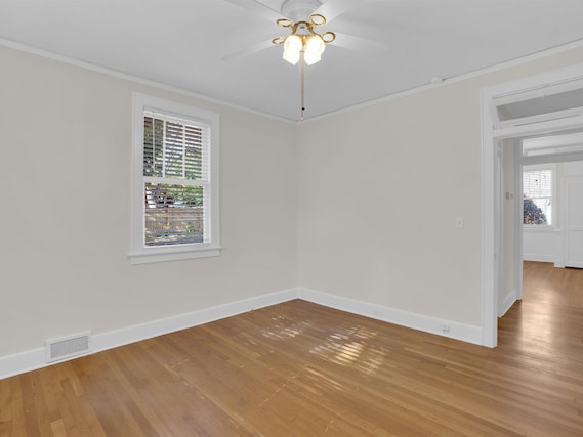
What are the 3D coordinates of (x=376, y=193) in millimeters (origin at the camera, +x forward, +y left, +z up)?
(3907, -1051, 305)

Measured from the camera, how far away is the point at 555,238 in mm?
7589

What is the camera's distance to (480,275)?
10.2 ft

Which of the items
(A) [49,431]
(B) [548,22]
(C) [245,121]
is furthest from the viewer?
(C) [245,121]

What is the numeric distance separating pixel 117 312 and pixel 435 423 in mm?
2855

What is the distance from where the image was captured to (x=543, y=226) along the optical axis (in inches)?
309

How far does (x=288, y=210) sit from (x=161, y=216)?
74.8 inches

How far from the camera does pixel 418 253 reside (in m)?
3.55

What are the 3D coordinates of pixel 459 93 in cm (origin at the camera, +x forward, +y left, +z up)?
(321, -170, 127)

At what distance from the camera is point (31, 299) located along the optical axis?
8.57 feet

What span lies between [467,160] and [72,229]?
3.83 meters

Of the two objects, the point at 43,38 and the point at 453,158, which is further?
the point at 453,158

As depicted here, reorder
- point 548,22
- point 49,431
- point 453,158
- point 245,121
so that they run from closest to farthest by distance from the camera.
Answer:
point 49,431
point 548,22
point 453,158
point 245,121

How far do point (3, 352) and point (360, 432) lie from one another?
2.78m

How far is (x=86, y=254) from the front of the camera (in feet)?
9.47

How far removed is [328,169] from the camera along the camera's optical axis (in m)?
4.41

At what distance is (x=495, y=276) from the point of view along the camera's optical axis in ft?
10.0

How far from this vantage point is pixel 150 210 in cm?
333

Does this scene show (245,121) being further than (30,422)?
Yes

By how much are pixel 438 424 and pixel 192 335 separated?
2.42m

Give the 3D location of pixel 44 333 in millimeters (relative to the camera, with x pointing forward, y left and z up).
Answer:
(2665, 2121, -984)

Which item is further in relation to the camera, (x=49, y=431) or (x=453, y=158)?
(x=453, y=158)

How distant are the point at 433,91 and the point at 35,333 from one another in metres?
4.43
